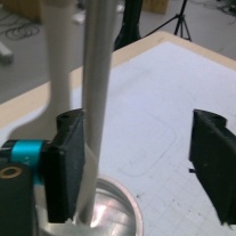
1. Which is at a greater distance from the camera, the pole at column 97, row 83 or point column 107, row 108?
point column 107, row 108
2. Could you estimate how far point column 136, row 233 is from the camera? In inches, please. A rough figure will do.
12 inches
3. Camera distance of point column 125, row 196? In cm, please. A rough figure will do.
35 centimetres
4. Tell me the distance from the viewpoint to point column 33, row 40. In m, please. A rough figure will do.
1.99 metres
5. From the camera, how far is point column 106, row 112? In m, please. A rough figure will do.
0.48 metres
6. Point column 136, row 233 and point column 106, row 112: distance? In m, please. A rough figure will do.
0.23 metres
